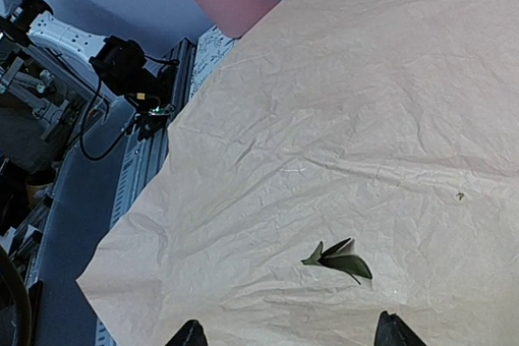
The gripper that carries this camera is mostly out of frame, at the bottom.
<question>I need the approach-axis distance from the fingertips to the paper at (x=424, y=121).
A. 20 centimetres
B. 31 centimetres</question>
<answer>A</answer>
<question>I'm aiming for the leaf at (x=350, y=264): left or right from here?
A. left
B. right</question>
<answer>B</answer>
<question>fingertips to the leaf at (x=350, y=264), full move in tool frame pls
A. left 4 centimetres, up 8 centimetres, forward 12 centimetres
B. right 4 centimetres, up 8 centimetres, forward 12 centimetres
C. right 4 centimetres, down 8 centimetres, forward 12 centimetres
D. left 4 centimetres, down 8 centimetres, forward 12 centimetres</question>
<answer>C</answer>
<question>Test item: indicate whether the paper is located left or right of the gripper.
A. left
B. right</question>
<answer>B</answer>
